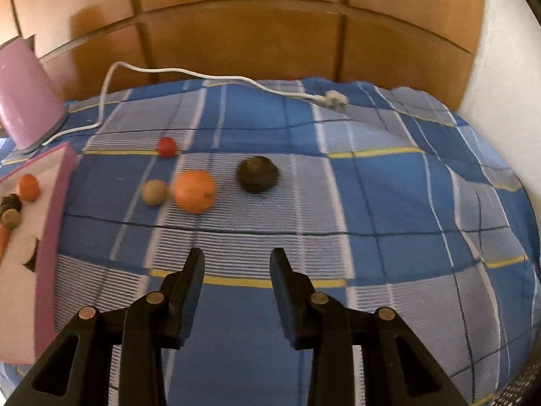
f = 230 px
Is the orange fruit seen at column 194, row 188 too wide for the fingers, given they open to 7 cm? True or false?
Answer: False
Would the tan round fruit seen at column 155, row 192 need to be nudged right or left to be horizontally centred in the image?
Answer: Right
